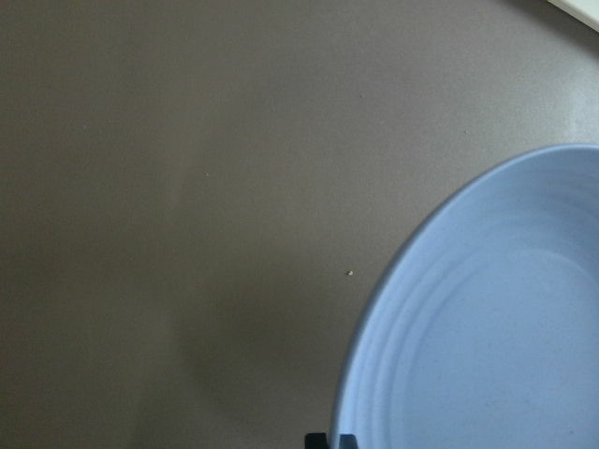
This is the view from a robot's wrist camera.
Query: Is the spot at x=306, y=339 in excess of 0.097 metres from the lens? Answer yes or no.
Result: Yes.
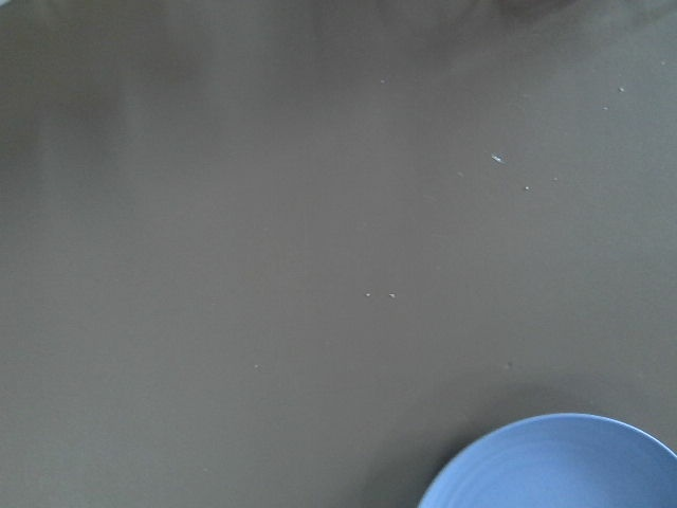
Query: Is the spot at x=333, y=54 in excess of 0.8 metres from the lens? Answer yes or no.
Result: No.
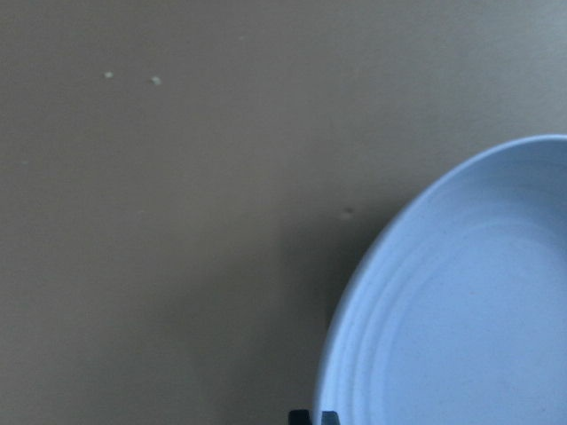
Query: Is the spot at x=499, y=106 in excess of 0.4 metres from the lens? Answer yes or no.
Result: No.
